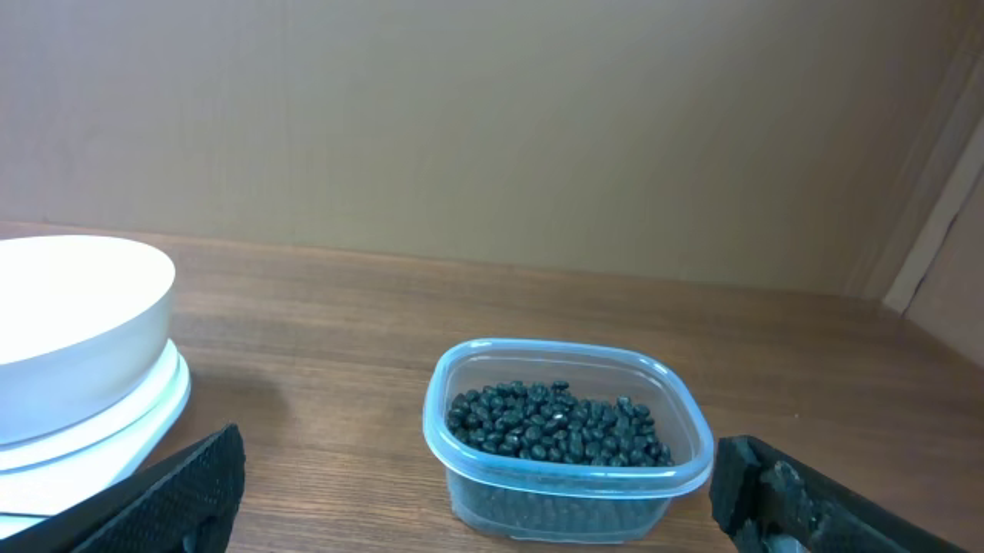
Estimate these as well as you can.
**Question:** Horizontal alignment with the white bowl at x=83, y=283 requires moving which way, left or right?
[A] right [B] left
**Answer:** [B] left

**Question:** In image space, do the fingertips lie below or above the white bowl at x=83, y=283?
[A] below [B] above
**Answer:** [A] below

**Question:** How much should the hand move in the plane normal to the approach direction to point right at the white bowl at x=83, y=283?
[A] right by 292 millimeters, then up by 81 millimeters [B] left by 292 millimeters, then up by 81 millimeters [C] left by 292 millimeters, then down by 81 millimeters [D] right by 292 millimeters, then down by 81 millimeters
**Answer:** [C] left by 292 millimeters, then down by 81 millimeters

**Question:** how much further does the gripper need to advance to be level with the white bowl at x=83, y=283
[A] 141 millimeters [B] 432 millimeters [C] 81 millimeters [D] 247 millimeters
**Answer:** [D] 247 millimeters

